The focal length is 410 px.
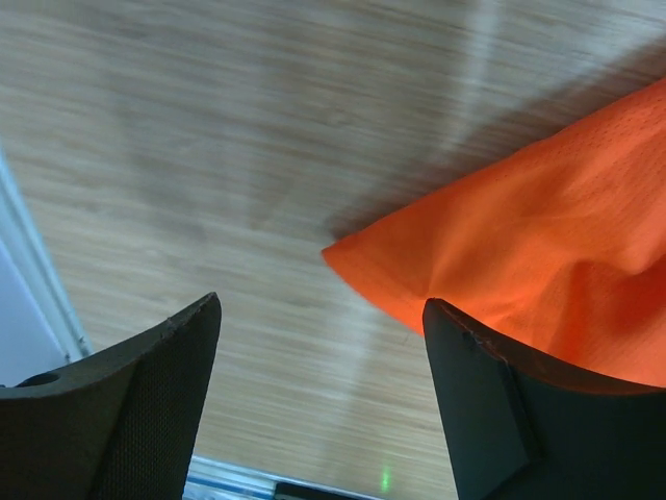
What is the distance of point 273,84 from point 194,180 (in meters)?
0.048

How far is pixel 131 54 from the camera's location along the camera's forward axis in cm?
11.5

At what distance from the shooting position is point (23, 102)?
0.131 meters

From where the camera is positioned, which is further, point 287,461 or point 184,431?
point 287,461

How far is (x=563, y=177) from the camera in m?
0.110

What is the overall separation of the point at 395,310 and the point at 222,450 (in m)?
0.245

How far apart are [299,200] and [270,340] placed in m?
0.091

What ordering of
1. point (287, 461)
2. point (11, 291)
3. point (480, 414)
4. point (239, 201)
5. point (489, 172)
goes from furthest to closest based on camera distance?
point (287, 461)
point (11, 291)
point (239, 201)
point (489, 172)
point (480, 414)

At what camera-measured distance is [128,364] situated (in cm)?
8.3

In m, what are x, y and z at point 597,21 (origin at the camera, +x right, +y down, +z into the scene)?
(0.060, -0.053, 0.092)

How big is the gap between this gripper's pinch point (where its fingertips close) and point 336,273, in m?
0.012

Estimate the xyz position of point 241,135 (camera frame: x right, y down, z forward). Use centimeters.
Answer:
(-2.9, -3.6, 12.7)

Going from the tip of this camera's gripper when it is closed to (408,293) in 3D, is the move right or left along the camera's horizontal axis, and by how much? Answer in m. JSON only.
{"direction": "right", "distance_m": 0.032}

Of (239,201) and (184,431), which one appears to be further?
(239,201)

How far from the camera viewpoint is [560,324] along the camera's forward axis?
15.3 cm

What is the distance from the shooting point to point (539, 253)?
0.447 ft

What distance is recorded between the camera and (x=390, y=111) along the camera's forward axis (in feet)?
0.376

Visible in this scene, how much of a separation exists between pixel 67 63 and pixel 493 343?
14.3 centimetres

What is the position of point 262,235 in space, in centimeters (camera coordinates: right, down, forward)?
(-2.7, -0.6, 15.6)

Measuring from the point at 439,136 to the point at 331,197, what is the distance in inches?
1.59

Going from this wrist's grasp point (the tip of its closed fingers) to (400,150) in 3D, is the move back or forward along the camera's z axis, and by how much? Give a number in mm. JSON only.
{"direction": "back", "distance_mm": 27}

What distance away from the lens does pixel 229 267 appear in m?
0.171

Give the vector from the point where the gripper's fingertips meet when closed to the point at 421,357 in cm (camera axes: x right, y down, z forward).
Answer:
(4.5, 3.2, 4.6)

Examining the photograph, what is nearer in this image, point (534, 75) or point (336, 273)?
point (534, 75)

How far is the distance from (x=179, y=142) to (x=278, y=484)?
341 millimetres

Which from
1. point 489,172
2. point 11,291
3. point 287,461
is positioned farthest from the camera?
point 287,461

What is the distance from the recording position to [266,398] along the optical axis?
0.251 metres
